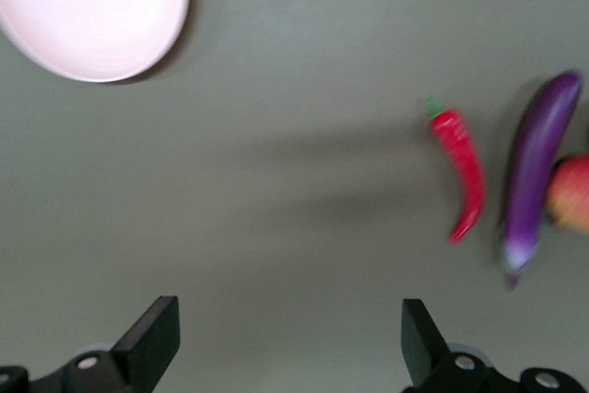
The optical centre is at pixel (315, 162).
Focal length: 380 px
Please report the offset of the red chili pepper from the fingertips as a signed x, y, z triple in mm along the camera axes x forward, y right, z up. 232, 149, 102
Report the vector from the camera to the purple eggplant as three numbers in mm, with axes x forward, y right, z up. 378, 231, 41
